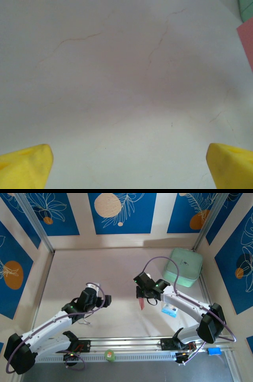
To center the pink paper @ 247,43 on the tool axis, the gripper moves 6.7 inches to the right and 1.7 inches up.
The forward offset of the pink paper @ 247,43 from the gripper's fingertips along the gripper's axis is 6.4 inches.
